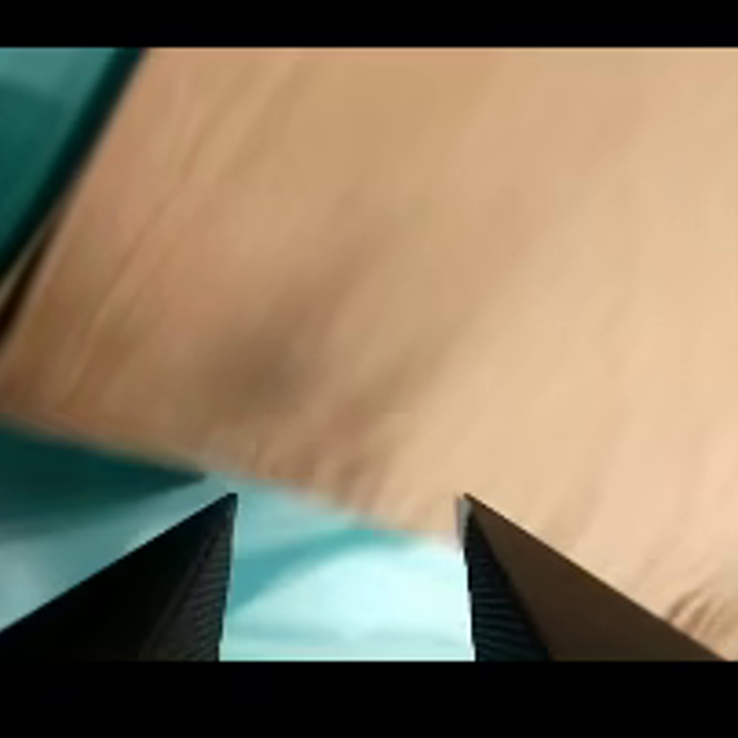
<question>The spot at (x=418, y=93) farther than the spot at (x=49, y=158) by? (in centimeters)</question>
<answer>Estimated 3.1 cm.</answer>
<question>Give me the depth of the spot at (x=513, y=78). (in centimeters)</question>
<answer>Around 15.7 cm.</answer>
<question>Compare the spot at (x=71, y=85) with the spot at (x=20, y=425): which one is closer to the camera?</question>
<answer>It's the spot at (x=71, y=85).</answer>
